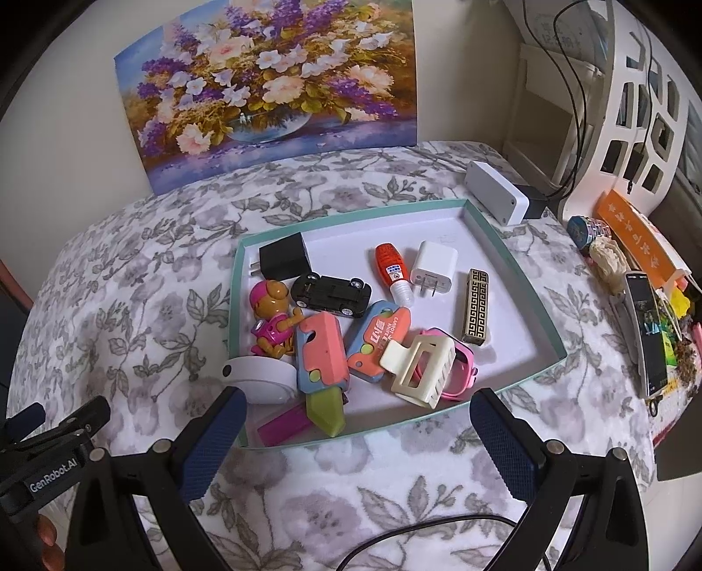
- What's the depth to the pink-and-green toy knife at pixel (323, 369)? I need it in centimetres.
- About 19.8cm.
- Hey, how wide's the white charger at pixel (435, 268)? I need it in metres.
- About 0.041m.
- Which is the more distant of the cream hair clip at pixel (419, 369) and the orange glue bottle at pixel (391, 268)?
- The orange glue bottle.
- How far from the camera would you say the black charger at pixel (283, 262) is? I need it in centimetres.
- About 26.5cm.
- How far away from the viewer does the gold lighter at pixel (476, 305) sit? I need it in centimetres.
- About 23.8cm.
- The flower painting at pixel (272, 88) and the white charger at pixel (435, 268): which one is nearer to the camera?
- The white charger.
